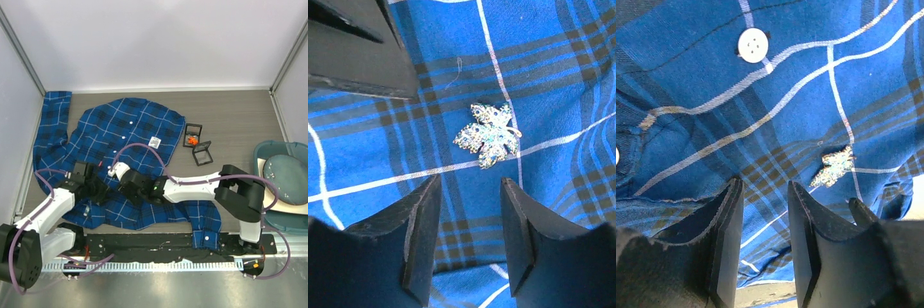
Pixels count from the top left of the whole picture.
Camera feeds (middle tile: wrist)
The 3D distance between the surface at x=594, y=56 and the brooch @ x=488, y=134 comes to seven centimetres.
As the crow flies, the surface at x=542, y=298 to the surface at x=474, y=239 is ten centimetres.
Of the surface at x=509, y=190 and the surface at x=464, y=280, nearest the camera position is the surface at x=509, y=190.
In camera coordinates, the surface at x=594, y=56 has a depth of fourteen centimetres.
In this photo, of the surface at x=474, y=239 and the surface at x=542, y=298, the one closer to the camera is the surface at x=542, y=298.
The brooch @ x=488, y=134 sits sixteen centimetres from the camera.
